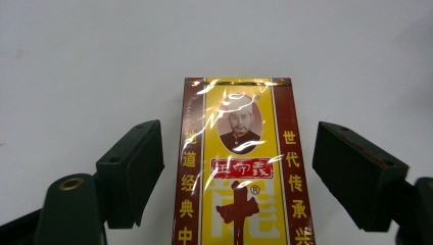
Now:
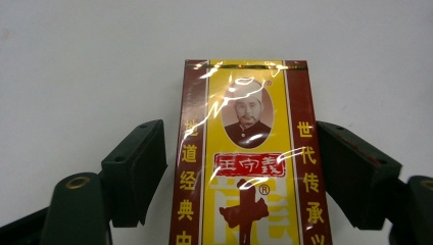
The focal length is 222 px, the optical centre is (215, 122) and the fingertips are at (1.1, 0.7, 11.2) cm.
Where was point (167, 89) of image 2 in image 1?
[167, 103]
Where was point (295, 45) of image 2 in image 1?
[282, 63]
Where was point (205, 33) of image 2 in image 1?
[202, 53]
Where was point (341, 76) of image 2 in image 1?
[322, 90]
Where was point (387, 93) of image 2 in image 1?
[363, 105]
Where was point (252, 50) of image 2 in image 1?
[245, 68]
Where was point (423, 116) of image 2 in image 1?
[395, 125]
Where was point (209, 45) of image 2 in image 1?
[206, 64]
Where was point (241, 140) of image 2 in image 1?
[234, 147]
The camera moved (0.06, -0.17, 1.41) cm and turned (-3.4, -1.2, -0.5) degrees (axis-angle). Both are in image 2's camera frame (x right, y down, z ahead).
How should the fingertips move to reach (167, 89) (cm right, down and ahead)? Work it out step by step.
Match in image 1: (167, 103)
Lens distortion: small
Without the rotation = (167, 103) rotated by (3.4, 1.2, 0.5) degrees = (172, 89)
Shift in x = 172 − 167 = 5 px, too small to triangulate
Estimated depth ≈ 13.0 cm
Right of the camera = (x − centre x) × depth ÷ focal length = (167 − 215) × 13.0 ÷ 222 = -2.8 cm
Down from the camera = (y − centre y) × depth ÷ focal length = (89 − 122) × 13.0 ÷ 222 = -1.9 cm
Offset = (right, down, depth) − fingertips = (-2.8, -1.9, 13.0) − (1.1, 0.7, 11.2) = (-3.9, -2.6, 1.8) cm
Would closing now pinch that exact spot? no
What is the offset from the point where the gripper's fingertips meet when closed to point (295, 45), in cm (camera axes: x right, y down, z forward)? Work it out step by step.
Match in image 1: (282, 63)
Lens distortion: small
Without the rotation = (282, 63) rotated by (3.4, 1.2, 0.5) degrees = (289, 49)
Shift in x = 289 − 295 = -6 px, too small to triangulate
Estimated depth ≈ 13.9 cm
Right of the camera = (x − centre x) × depth ÷ focal length = (295 − 215) × 13.9 ÷ 222 = 5.0 cm
Down from the camera = (y − centre y) × depth ÷ focal length = (45 − 122) × 13.9 ÷ 222 = -4.8 cm
Offset = (right, down, depth) − fingertips = (5.0, -4.8, 13.9) − (1.1, 0.7, 11.2) = (3.9, -5.5, 2.7) cm
Would closing now pinch that exact spot? no
